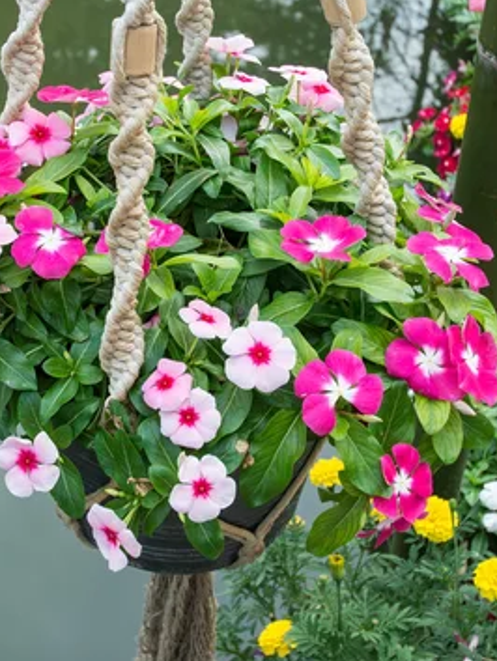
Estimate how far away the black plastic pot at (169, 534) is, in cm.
84.9
